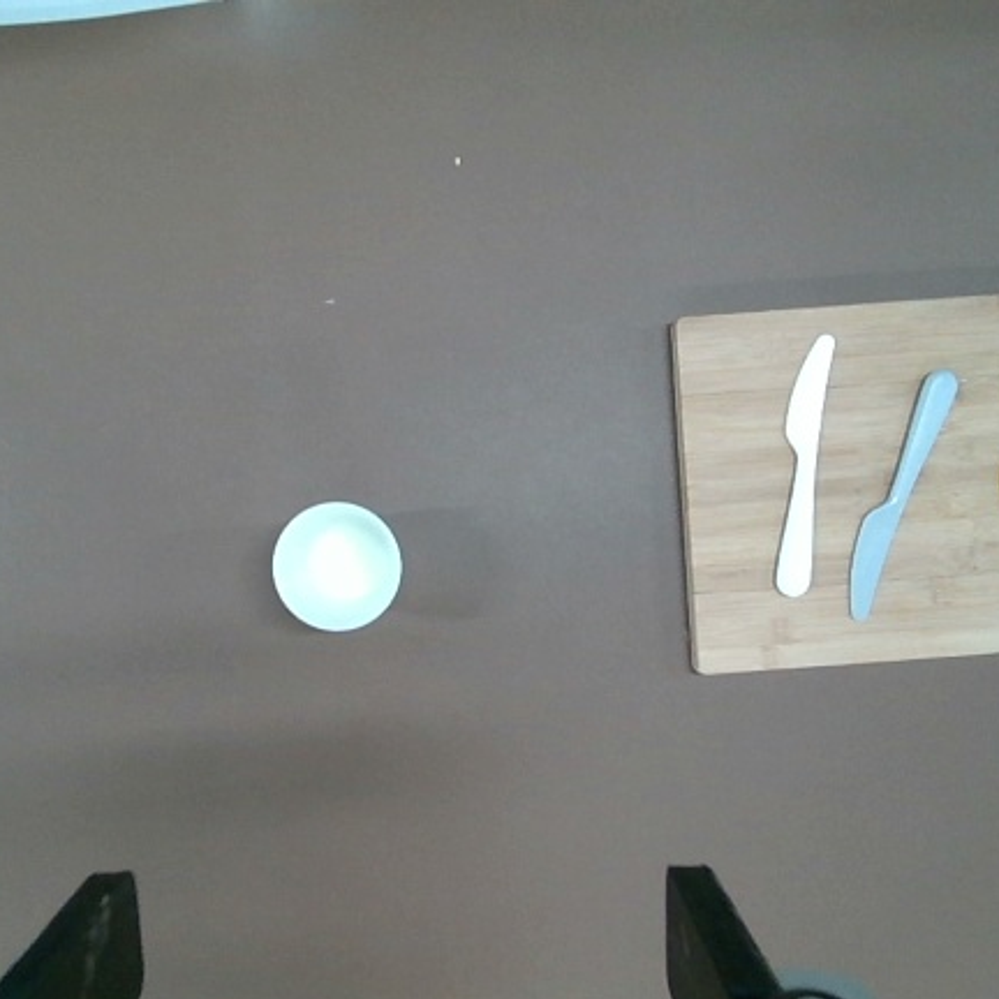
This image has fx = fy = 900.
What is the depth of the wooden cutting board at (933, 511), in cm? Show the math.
Actual span ~ 23.7 cm
Edges: (918, 300), (944, 655)
Span in the image = sqrt((944 - 918)**2 + (655 - 300)**2) = 356 px
Depth = focal length * actual span / span in the image = 900 * 23.7 / 356 = 59.9 cm
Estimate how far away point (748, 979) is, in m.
0.114
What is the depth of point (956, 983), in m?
0.620
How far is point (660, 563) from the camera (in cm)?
60.9
